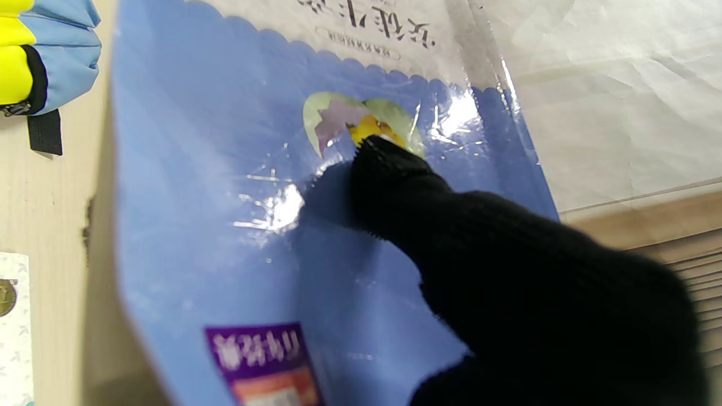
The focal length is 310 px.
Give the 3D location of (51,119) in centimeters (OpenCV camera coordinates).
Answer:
(-28.3, -8.0, 29.0)

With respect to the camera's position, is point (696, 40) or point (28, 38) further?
point (696, 40)

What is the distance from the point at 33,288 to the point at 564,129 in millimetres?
673

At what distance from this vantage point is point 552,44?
520mm

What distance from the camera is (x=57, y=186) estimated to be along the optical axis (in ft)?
0.923

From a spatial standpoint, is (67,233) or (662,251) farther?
(662,251)

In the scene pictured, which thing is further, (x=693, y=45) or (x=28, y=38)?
(x=693, y=45)

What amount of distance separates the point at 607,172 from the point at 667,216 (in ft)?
0.360

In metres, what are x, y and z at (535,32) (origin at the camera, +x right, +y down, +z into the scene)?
(0.324, -0.294, 0.528)

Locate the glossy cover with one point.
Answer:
(225, 225)

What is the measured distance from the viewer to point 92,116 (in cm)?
34.5

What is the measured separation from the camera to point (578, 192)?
0.476 m

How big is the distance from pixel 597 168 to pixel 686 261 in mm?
189

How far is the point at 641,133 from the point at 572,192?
150 millimetres

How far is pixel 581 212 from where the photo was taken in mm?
473

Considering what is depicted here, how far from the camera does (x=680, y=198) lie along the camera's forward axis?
0.466 metres

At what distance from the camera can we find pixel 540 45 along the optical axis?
20.55 inches

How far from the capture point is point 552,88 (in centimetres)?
50.5
